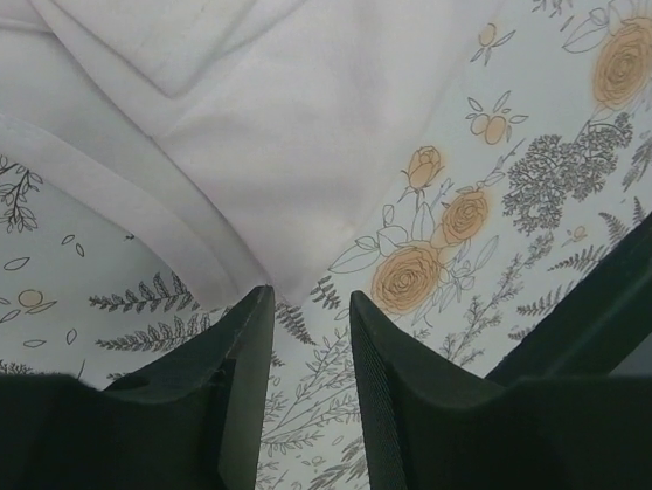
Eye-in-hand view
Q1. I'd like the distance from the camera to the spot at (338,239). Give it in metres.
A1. ~0.179 metres

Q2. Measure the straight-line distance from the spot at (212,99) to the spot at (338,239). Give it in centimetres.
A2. ~7.0 centimetres

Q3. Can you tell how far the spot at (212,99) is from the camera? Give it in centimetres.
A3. ~14.0 centimetres

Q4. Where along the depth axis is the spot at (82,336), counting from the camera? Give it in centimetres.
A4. ~17.0 centimetres

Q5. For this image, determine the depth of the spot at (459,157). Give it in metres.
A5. ~0.206 metres

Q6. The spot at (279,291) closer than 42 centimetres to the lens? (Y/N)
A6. Y

